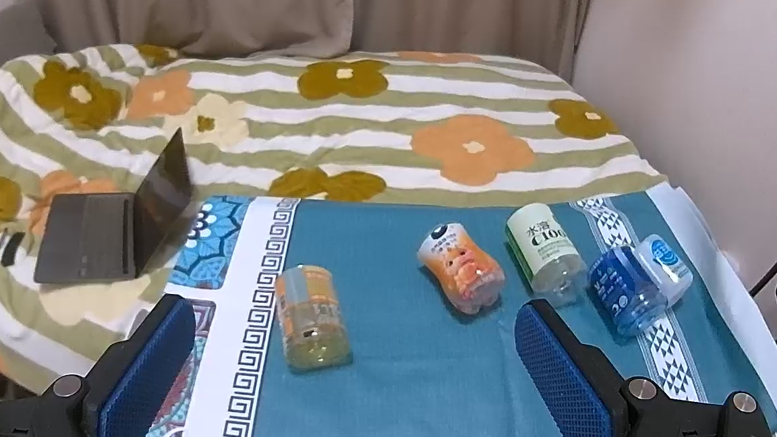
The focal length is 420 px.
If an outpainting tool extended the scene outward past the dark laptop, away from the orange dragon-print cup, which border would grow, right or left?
Left.
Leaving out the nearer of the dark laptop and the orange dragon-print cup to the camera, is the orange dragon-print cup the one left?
No.
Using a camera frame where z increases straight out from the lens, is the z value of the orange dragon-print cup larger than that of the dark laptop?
No.
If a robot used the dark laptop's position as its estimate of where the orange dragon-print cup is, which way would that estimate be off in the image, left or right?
Left.
